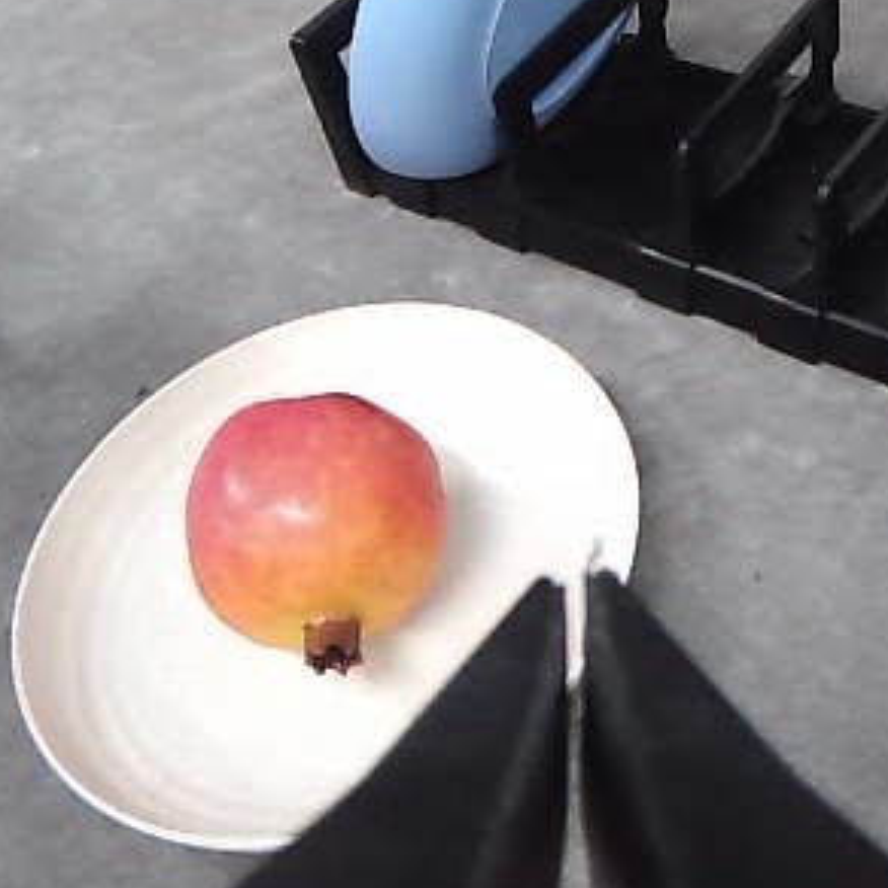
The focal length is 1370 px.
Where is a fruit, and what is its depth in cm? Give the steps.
Location: (317, 491)
Edges: (258, 638), (371, 403)
Apparent span = sqrt((371 - 258)^2 + (638 - 403)^2) = 261 px
Physical span: about 7.5 cm
Distance from the camera = focal length * physical span / apparent span = 1370 * 7.5 / 261 = 39.4 cm
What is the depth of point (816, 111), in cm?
54.7
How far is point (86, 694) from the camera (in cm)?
42.1
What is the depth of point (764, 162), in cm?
53.1
